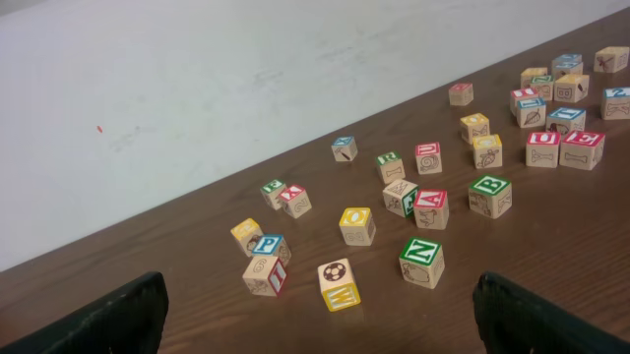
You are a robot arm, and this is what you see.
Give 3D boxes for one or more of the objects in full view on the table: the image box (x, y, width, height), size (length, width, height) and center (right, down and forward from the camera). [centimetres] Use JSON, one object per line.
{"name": "wooden alphabet block", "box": [399, 238, 46, 51], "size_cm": [3.0, 2.9, 3.1], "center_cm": [9.7, 7.9, 28.5]}
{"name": "wooden alphabet block", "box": [317, 259, 44, 53], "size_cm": [3.1, 2.8, 3.1], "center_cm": [2.3, 10.1, 29.4]}
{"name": "wooden alphabet block", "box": [242, 256, 44, 41], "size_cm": [3.2, 2.8, 3.1], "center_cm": [-5.0, 10.5, 33.3]}

